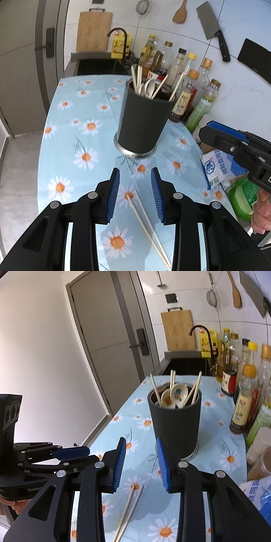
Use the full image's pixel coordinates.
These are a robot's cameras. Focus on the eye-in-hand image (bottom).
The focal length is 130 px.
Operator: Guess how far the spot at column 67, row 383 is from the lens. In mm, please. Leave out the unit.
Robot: 1358
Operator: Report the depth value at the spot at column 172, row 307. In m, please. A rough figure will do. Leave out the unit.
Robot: 0.80
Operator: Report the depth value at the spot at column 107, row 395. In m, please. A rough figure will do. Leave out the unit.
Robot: 1.80
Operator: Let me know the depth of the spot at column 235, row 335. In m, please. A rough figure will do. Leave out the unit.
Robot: 0.31
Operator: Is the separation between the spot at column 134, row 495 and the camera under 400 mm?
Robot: Yes
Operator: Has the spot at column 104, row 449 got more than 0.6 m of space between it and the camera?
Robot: No
